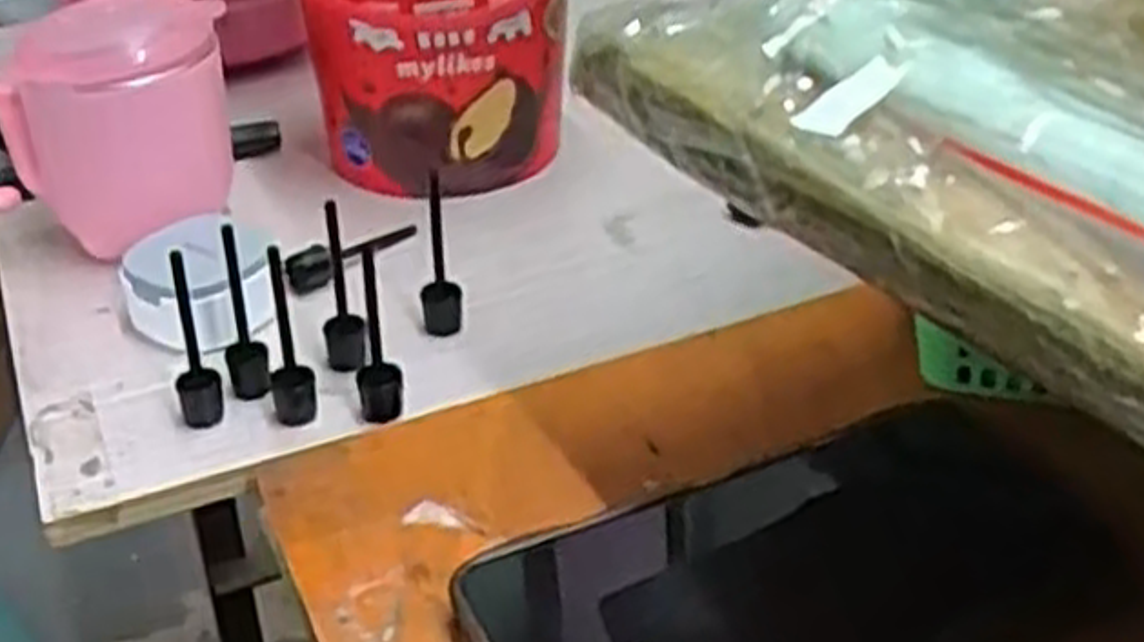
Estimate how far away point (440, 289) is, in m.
0.46
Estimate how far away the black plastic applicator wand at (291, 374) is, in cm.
42.8
